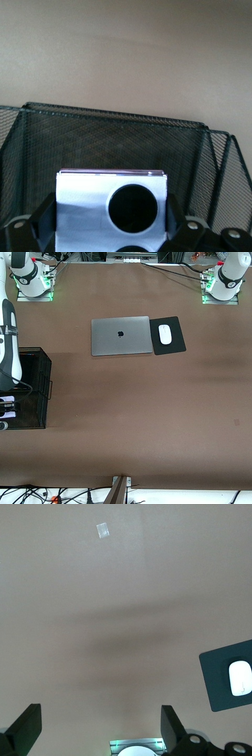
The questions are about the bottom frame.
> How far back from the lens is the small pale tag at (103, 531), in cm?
approximately 48.5 cm
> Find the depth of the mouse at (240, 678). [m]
approximately 0.586 m
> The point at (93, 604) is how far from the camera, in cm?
approximately 53.9 cm
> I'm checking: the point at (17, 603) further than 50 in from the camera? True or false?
false
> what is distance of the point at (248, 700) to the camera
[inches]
approximately 24.5 in
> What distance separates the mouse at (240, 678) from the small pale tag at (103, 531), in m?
approximately 0.540 m
